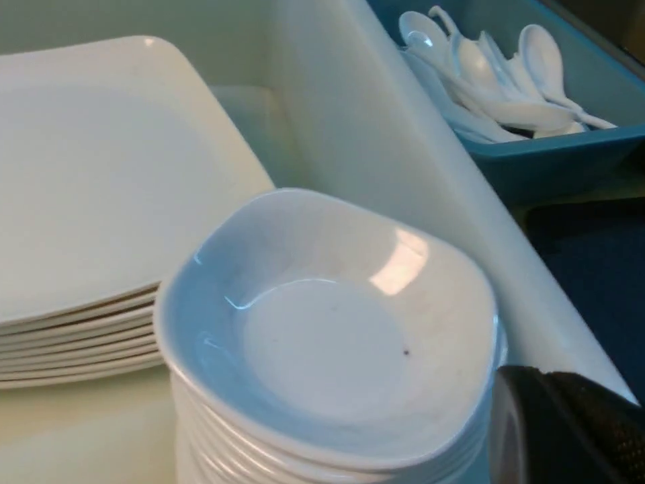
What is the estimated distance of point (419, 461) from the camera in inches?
7.55

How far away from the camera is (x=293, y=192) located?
0.27 meters

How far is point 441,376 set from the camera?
23.1 cm

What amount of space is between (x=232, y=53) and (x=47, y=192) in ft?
0.81

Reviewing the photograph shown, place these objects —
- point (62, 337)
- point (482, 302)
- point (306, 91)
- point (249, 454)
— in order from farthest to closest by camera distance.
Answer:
point (306, 91)
point (62, 337)
point (482, 302)
point (249, 454)

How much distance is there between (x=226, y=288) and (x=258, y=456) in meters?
0.08

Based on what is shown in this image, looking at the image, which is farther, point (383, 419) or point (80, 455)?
point (80, 455)

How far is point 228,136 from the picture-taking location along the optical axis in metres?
0.41

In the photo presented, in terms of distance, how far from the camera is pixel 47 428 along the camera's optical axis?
0.32m

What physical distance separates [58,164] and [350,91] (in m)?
0.19

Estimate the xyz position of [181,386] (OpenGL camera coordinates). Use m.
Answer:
(-0.047, -0.048, -0.201)

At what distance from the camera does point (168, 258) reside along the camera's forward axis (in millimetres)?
336

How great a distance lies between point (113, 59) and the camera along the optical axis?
45.6 centimetres

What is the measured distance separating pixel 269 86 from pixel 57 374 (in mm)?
342

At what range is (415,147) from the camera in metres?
0.33

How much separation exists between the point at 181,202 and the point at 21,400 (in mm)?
141

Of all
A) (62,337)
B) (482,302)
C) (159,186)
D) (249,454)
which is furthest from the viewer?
(159,186)

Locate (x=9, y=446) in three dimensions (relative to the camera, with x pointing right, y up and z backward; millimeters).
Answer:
(-161, -105, -310)

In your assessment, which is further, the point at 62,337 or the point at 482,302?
the point at 62,337

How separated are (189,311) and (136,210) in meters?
0.15

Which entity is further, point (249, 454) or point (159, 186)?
point (159, 186)

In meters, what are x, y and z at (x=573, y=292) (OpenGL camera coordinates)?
(0.172, -0.034, -0.419)

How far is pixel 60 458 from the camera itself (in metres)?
0.31
